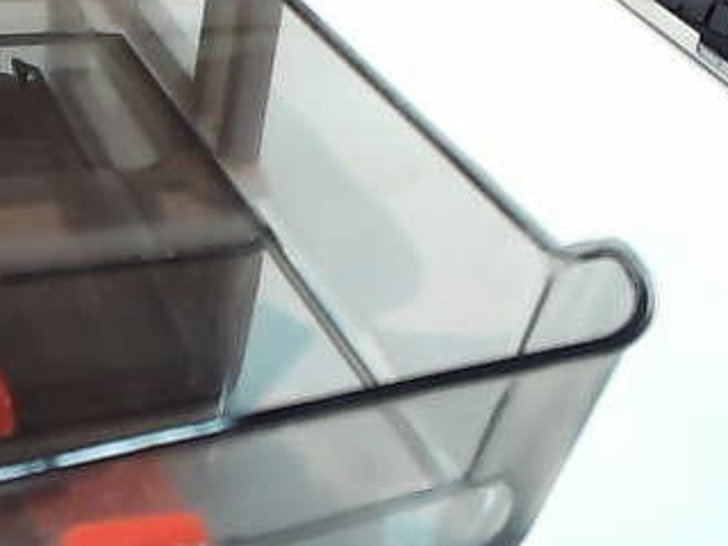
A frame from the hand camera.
(1) i need the depth for pixel 460,32
(in cm) Digits only.
Solution: 46
(2) What is the distance between the camera and pixel 428,315 (cm)? Digits only.
Solution: 28
(3) the depth at pixel 679,30 (cm)? Digits only.
Solution: 49
(4) How far does pixel 456,108 lie from the point of view of this shot (cm)? Digits only.
Solution: 39
